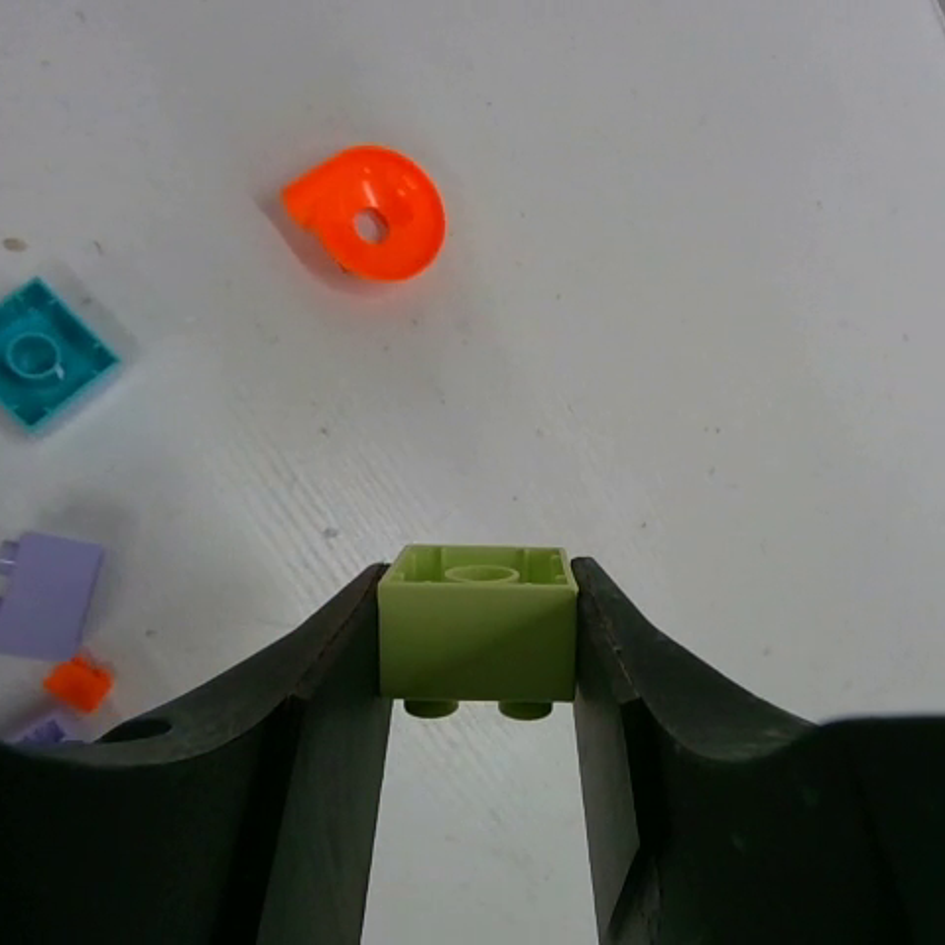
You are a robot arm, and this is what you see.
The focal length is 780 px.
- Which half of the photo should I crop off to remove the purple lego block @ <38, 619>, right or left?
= left
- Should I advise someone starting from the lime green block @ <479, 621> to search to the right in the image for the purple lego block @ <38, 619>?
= no
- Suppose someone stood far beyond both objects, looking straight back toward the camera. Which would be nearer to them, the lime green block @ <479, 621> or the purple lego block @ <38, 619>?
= the purple lego block
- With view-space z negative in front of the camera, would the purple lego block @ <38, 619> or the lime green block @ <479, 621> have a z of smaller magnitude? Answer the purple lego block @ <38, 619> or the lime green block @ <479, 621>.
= the lime green block
